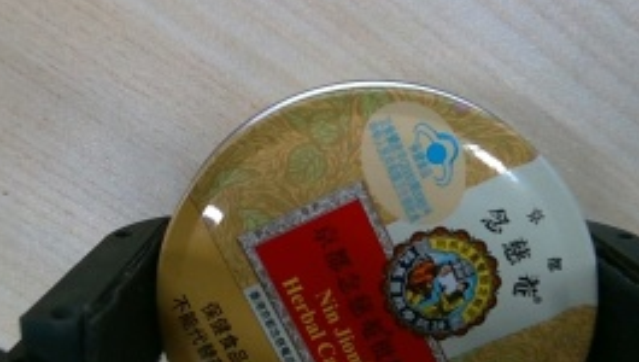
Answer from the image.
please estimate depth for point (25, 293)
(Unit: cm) 10.8
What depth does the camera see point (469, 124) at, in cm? 6.8
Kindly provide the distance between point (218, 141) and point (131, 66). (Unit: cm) 2.1
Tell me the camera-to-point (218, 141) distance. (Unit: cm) 10.2
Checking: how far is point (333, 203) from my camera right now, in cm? 6.9
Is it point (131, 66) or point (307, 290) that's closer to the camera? point (307, 290)
